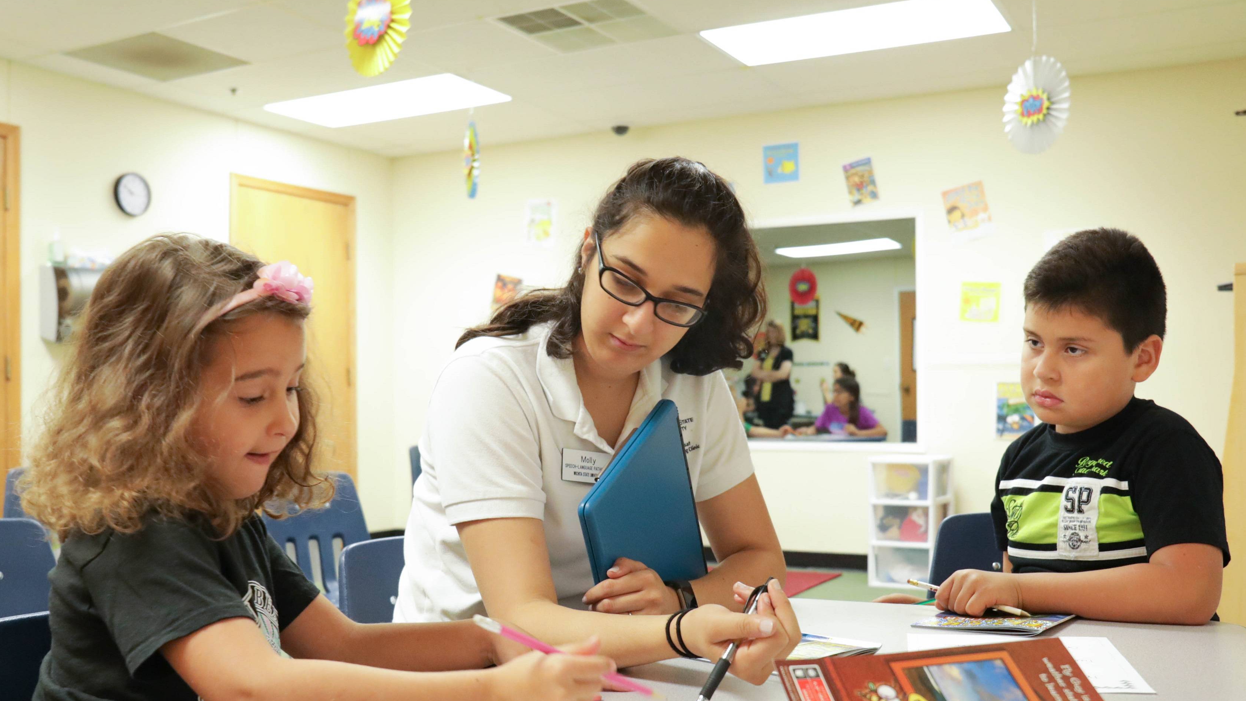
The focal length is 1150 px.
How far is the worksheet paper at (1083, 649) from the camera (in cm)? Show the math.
Opposite edges: (907, 633), (1152, 687)
Actual size ≈ 28.3 cm
Size in the image = √((1152 - 907)² + (687 - 633)²) = 251 px
Depth = focal length · actual size / size in the image = 1150 · 28.3 / 251 = 129.7 cm
